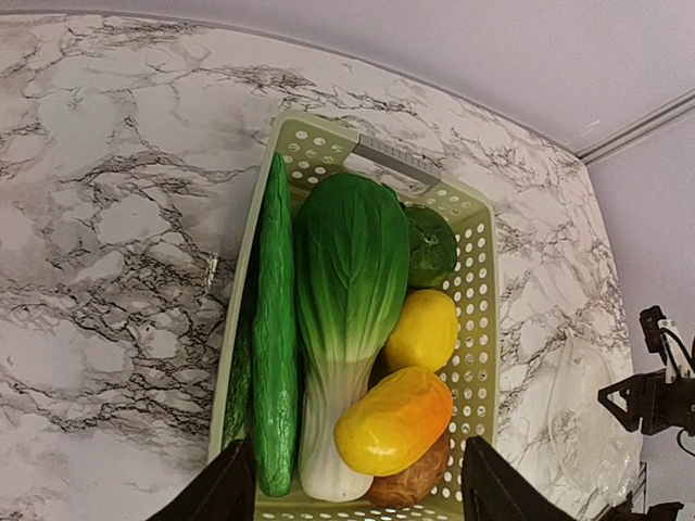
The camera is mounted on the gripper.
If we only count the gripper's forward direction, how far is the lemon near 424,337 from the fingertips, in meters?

0.167 m.

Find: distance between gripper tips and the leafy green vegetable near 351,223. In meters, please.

0.180 m.

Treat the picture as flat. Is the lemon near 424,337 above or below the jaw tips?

Above.

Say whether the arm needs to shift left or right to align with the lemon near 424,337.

Right.

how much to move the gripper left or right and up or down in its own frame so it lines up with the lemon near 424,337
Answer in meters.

Right: 0.052 m, then down: 0.076 m.

